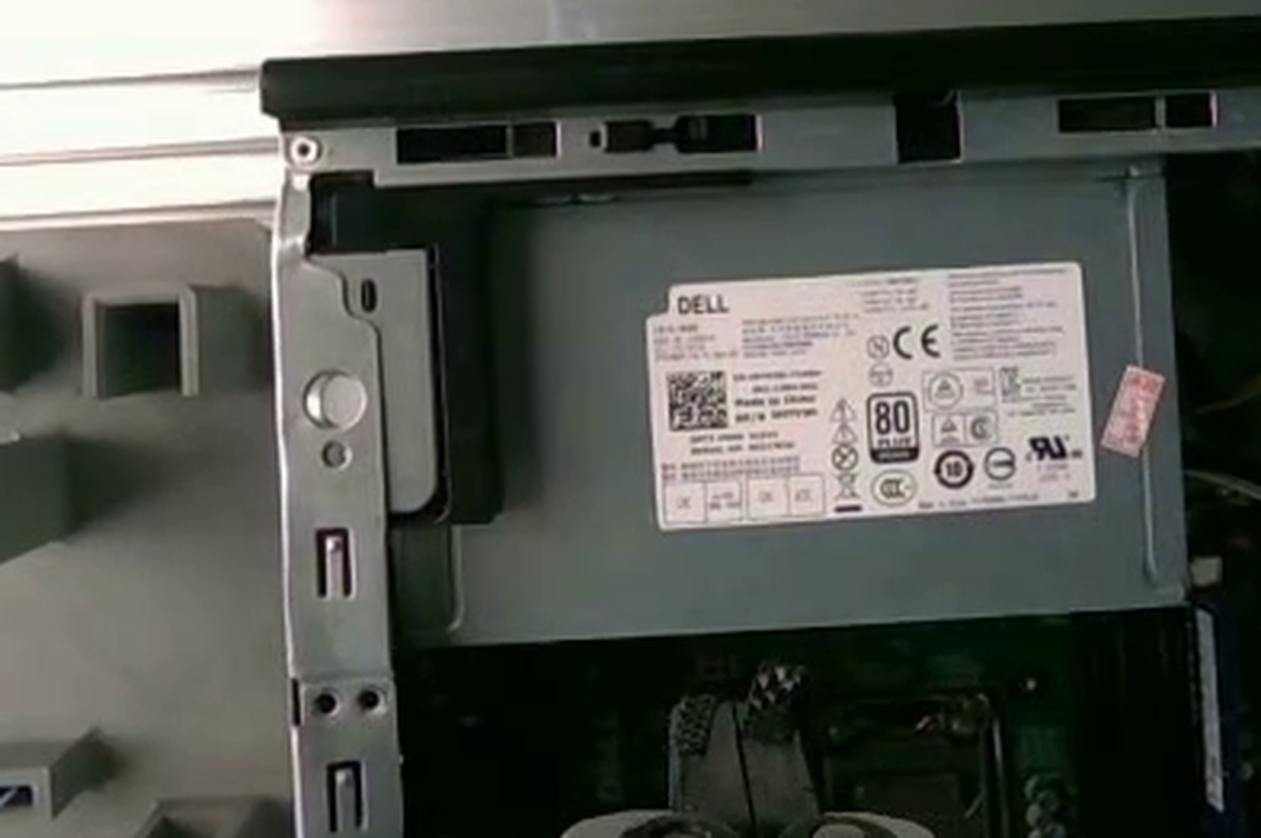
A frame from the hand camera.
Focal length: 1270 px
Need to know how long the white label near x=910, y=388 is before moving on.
7.6 cm
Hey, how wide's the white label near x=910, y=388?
4.2 cm
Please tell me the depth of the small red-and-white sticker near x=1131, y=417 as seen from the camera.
22.1 cm
